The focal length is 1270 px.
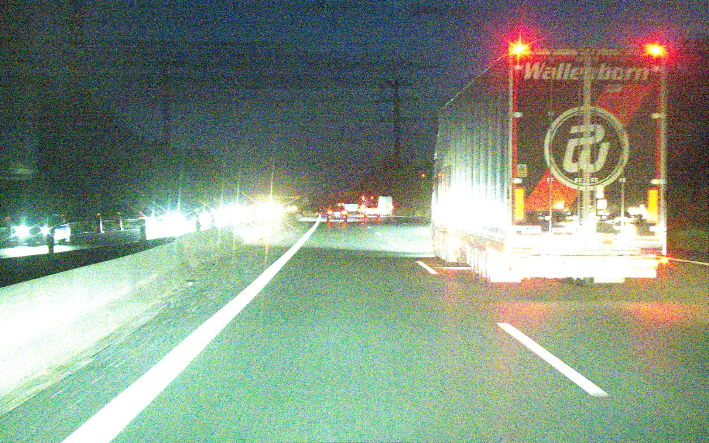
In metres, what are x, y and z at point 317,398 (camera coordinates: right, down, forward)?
(-0.28, 1.44, 10.08)

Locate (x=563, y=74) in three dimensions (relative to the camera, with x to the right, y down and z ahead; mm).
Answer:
(3170, -2127, 19001)

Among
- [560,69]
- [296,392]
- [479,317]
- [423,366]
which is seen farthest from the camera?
[560,69]

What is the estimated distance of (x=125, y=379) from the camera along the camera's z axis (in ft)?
36.3

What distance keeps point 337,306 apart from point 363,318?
2254 millimetres

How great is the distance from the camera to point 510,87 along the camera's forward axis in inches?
844

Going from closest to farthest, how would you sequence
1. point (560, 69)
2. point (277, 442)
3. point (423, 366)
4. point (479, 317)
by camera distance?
1. point (277, 442)
2. point (423, 366)
3. point (479, 317)
4. point (560, 69)

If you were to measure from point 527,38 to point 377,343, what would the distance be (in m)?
6.62

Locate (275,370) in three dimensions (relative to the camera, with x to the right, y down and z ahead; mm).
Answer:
(-711, 1419, 11740)

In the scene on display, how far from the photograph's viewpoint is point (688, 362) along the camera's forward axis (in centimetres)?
1265

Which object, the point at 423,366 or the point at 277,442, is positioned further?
the point at 423,366

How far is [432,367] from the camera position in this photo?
1219 centimetres

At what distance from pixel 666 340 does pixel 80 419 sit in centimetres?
804

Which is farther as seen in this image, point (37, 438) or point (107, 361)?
point (107, 361)

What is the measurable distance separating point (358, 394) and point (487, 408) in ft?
4.09

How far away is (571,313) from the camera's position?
18246 mm

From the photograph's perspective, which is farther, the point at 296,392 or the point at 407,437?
the point at 296,392

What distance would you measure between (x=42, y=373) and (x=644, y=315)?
1004 cm

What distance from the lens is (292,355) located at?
12.9 meters

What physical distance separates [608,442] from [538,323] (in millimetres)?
8482

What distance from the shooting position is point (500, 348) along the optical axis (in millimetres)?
13748

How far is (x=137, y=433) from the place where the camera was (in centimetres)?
851

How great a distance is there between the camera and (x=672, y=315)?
1819 centimetres
